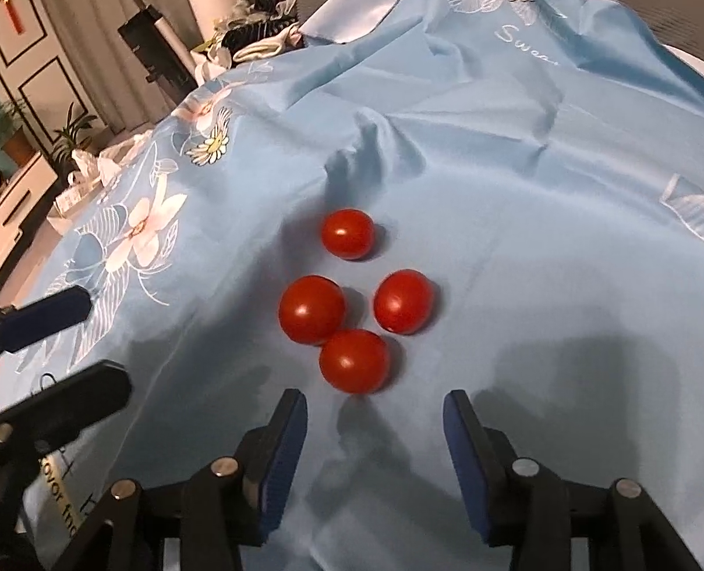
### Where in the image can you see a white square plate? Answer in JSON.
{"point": null}

### how far away is pixel (449,239) from the camera in this shot
Report lengths in millimeters. A rough figure will do. Answer in JSON.
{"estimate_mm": 189}

### Determine whether the larger tomato at (312,309) or pixel (555,456) is closer to the camera. Answer in JSON.
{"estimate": "pixel (555,456)"}

### Which would the camera see as farther away: pixel (92,373) or pixel (542,62)? Answer in JSON.
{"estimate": "pixel (542,62)"}

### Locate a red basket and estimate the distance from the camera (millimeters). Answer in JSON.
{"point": null, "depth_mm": null}

